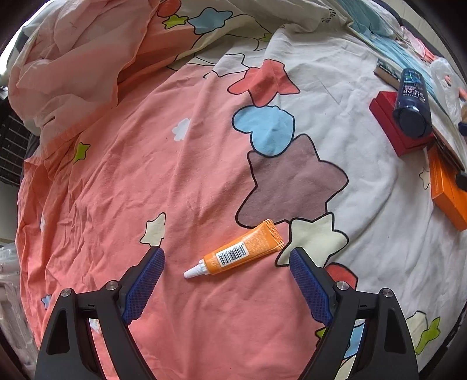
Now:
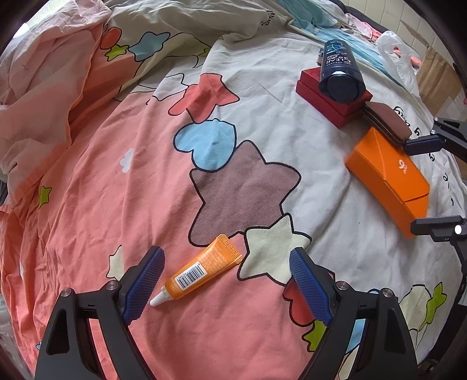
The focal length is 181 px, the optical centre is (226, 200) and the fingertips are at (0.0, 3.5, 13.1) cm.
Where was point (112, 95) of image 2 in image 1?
[166, 63]
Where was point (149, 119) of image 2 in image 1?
[208, 93]
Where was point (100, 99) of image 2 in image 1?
[153, 65]
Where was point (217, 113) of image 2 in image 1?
[278, 101]
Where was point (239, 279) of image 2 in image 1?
[275, 265]
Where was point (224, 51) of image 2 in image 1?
[286, 41]
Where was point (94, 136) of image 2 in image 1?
[144, 100]
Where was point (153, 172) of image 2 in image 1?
[208, 146]
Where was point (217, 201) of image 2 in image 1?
[269, 187]
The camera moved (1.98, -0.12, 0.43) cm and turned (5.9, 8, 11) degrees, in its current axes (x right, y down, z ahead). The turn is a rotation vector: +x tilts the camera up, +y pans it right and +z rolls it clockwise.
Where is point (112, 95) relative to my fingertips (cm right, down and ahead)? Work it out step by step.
In image 1: (166, 63)
Lens distortion: too large to triangulate
Depth by eye: about 19.2 cm
Right of the camera: about -16.8 cm
Down from the camera: about -15.3 cm
From the fingertips = (right, down, depth) - fingertips = (-16.8, -15.3, 19.2) - (0.0, 3.5, 13.1) = (-16.8, -18.8, 6.1) cm
Would closing now pinch that exact spot? no
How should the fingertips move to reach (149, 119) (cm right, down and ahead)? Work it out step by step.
In image 1: (208, 93)
Lens distortion: too large to triangulate
Depth by eye: about 16.6 cm
Right of the camera: about -8.3 cm
Down from the camera: about -8.6 cm
From the fingertips = (right, down, depth) - fingertips = (-8.3, -8.6, 16.6) - (0.0, 3.5, 13.1) = (-8.3, -12.1, 3.5) cm
Would closing now pinch that exact spot? no
